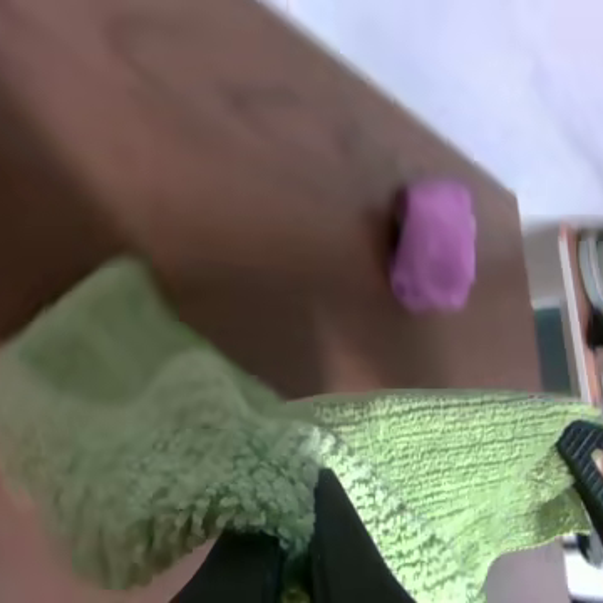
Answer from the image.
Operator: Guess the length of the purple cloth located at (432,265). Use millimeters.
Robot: 145 millimeters.
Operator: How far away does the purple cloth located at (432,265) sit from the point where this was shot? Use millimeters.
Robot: 544 millimeters.
